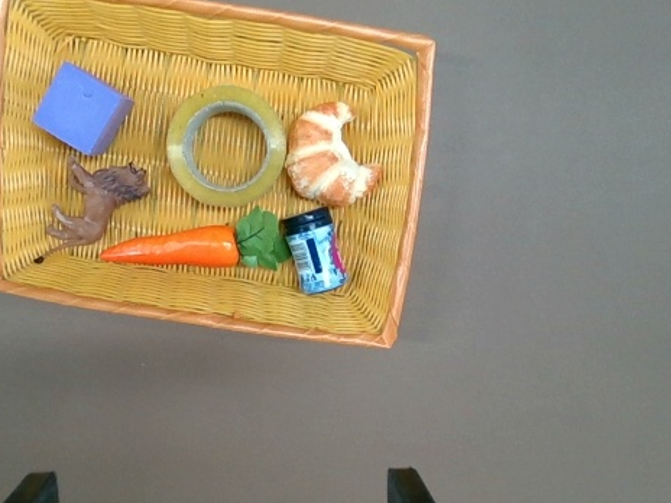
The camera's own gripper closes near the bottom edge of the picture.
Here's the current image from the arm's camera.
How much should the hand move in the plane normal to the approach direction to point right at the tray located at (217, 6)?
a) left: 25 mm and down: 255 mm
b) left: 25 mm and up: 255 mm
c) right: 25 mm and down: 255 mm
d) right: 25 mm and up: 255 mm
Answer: b
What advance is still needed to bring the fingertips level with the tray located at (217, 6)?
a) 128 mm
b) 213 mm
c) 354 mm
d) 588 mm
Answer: c
